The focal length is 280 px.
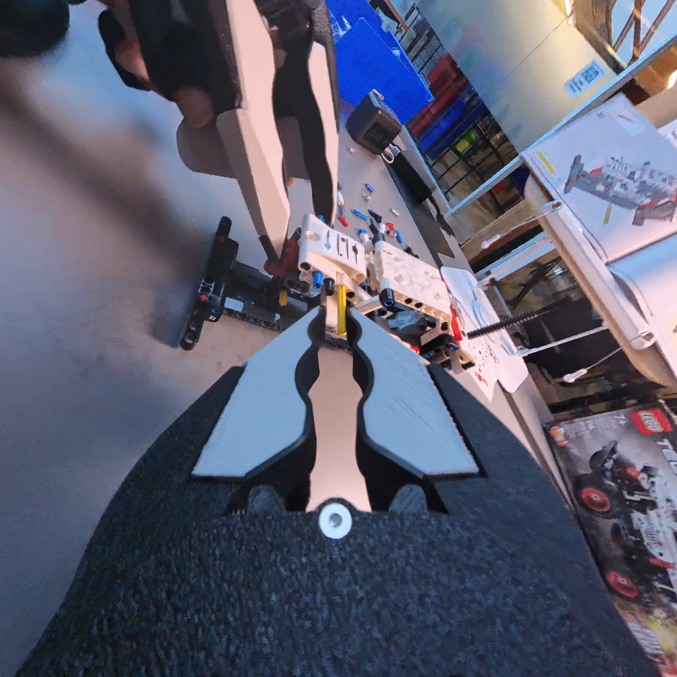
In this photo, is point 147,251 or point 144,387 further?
point 147,251

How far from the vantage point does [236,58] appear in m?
0.11

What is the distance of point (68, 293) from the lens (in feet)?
0.42

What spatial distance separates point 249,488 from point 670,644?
51.9cm

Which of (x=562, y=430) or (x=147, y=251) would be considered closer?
(x=147, y=251)

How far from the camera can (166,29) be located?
0.11m

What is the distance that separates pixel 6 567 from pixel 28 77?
0.792ft

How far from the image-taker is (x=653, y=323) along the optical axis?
0.32 m

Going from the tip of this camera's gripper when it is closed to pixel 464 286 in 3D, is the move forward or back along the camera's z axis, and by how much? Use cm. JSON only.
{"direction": "forward", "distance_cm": 35.4}

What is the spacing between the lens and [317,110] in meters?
0.16

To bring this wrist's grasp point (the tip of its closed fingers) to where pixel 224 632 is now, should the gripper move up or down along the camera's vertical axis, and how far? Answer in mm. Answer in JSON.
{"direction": "down", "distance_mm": 55}

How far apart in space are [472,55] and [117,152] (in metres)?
5.34

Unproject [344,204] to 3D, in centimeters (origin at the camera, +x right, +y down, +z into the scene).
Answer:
(0.7, -16.4, 34.8)

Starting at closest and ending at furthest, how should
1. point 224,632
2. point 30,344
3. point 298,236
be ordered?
point 224,632
point 30,344
point 298,236

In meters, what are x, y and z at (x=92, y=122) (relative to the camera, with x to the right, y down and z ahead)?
(-0.151, -0.133, 0.175)

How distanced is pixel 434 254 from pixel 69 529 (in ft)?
1.69

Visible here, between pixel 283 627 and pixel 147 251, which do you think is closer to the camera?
pixel 283 627

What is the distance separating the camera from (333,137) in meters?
0.17

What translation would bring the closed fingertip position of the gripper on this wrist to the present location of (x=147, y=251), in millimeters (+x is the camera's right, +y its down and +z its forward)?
(-109, -35, 10)

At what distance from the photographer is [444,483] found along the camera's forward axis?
6.2 centimetres

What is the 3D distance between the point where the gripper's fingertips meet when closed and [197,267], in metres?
0.10

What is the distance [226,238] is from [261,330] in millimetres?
62

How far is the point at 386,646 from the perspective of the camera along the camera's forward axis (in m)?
0.04

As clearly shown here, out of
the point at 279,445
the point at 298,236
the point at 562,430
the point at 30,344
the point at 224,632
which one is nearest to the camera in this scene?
the point at 224,632

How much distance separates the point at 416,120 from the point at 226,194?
18.251 feet

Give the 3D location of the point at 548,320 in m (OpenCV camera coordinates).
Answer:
(1.588, -0.137, 2.145)

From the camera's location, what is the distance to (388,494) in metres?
0.07
